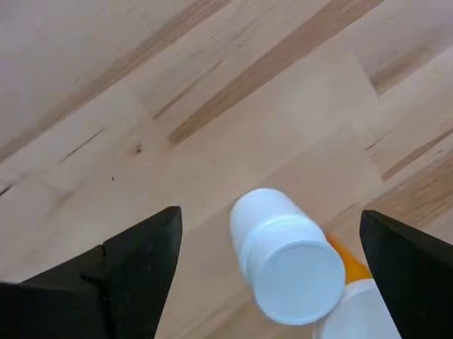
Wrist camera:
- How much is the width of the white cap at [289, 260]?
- To fit around the white cap at [289, 260], the fingers should spread 1.4 inches.
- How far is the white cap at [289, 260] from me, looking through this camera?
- Relative to the camera, the white cap at [289, 260] sits at a depth of 4.3 inches.
